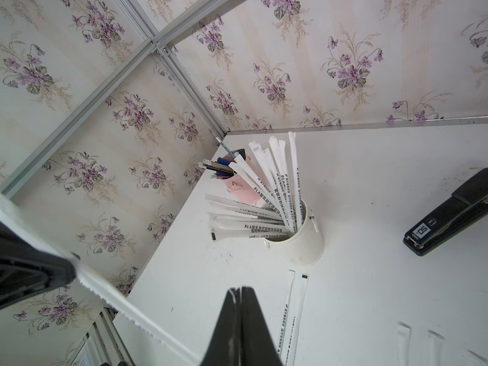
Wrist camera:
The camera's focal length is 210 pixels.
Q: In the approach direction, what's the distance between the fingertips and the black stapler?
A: Around 7.3 inches forward.
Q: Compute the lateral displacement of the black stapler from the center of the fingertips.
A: 12.3 inches to the right, more or less.
